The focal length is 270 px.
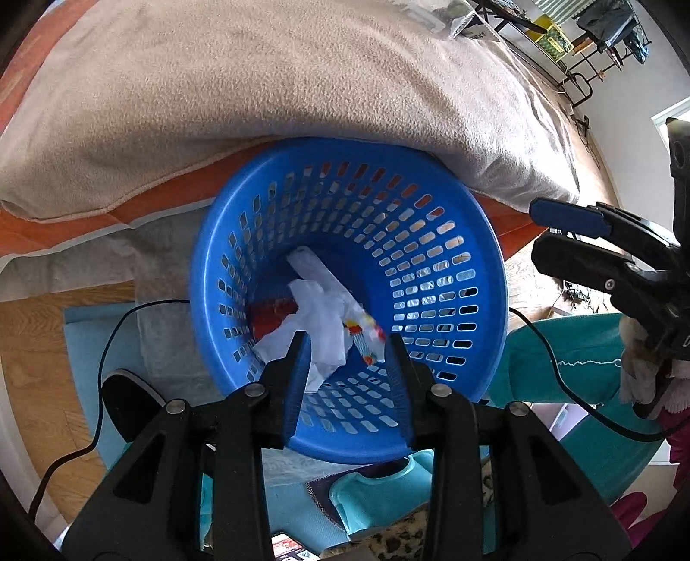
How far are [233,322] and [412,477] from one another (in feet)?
1.301

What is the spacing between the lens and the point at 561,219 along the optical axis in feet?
0.400

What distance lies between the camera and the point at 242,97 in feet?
0.348

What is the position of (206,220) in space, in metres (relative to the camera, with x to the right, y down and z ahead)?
(-0.085, -0.032, 0.144)

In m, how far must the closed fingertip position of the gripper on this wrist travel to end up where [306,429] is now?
0.080

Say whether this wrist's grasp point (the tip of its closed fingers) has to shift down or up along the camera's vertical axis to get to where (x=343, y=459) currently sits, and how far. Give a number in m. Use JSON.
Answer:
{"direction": "down", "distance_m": 0.082}

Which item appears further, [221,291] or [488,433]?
[221,291]

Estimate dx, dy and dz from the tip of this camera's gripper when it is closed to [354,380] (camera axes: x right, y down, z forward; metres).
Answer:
(0.011, 0.105, 0.193)

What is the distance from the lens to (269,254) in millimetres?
346

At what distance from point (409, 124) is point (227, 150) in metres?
0.114

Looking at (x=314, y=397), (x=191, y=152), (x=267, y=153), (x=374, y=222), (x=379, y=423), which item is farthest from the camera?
(x=374, y=222)

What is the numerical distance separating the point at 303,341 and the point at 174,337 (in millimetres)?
345

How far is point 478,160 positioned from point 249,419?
8.43 inches

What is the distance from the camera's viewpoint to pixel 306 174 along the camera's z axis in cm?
21.6

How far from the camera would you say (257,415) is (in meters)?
0.069

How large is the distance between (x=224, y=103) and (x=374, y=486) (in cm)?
51.9

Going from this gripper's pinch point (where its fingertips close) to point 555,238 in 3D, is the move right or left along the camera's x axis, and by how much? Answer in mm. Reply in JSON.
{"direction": "right", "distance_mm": 89}

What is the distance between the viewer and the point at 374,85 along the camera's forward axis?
0.438 feet

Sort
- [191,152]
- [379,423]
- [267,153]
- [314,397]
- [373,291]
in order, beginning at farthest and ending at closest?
[373,291]
[314,397]
[379,423]
[267,153]
[191,152]

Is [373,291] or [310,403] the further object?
[373,291]

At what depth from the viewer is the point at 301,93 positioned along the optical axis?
0.116 metres

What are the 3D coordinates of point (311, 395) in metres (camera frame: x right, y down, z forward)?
(-0.037, 0.131, 0.260)

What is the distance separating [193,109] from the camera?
99 millimetres

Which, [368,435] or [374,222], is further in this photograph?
[374,222]

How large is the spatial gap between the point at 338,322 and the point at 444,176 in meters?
0.207

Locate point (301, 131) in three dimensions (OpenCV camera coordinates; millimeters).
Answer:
(-25, -79, 134)

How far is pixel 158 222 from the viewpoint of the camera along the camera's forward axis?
0.343 meters
